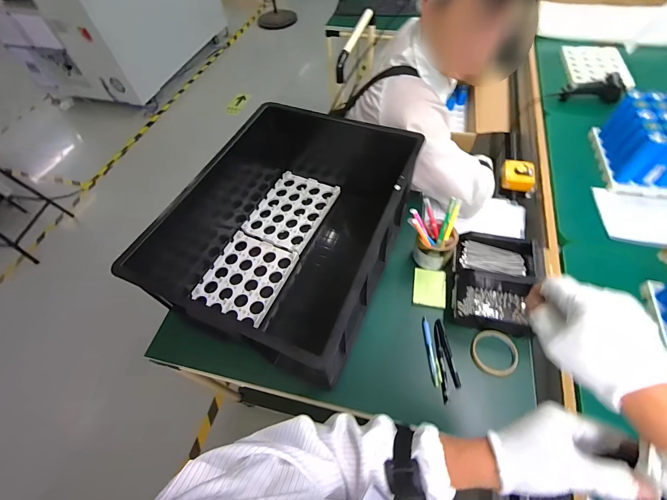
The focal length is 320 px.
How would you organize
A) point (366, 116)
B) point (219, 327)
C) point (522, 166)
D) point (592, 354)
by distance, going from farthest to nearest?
point (522, 166)
point (366, 116)
point (219, 327)
point (592, 354)

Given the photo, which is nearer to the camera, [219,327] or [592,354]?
[592,354]

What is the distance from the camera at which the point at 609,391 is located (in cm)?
26.8

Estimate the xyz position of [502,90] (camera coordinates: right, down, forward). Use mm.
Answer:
(677, -638, 1269)

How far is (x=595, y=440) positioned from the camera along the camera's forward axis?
29.0 cm

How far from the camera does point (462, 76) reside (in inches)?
28.21

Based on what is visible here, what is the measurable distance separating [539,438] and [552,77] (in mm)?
1254

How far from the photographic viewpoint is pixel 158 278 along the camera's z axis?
74.9cm

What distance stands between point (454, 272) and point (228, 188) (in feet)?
2.077

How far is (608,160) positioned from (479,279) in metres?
0.523

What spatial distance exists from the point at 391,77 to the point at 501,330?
24.42 inches

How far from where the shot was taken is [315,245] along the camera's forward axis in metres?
0.850

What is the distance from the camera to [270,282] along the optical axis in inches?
30.14

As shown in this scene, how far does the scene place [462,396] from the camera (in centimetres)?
61.4

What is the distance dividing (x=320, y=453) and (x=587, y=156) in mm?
1061

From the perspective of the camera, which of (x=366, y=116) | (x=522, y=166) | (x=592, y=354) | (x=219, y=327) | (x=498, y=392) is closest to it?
(x=592, y=354)

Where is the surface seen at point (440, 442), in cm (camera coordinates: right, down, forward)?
(11.1, 20.0, 32.8)

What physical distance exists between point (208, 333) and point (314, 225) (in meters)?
0.373

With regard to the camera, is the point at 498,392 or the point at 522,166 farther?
the point at 522,166

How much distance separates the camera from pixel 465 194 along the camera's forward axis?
792mm

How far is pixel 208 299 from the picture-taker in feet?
2.441

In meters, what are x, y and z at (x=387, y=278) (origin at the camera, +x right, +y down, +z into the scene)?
(0.130, 0.070, 0.768)

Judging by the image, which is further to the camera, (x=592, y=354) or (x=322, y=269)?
(x=322, y=269)
